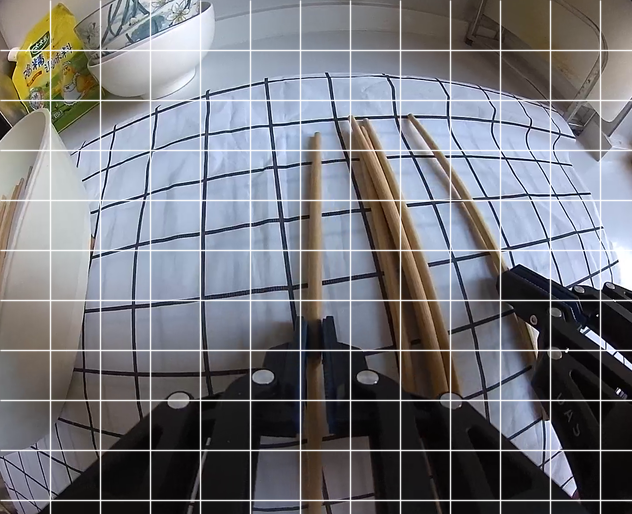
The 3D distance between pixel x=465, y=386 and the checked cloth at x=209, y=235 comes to 16.6cm.
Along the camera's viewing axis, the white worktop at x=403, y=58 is 24.0cm out.
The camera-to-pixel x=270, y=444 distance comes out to 10.6cm.
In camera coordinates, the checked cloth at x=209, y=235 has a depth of 14.7cm.
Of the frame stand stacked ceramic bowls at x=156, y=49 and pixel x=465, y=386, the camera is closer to pixel x=465, y=386.
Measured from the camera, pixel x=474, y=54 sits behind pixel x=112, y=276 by 13.2cm.
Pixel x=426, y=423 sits 6.6cm from the camera.
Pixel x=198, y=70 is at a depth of 22.9cm.
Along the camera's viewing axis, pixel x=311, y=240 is 14.5cm out.
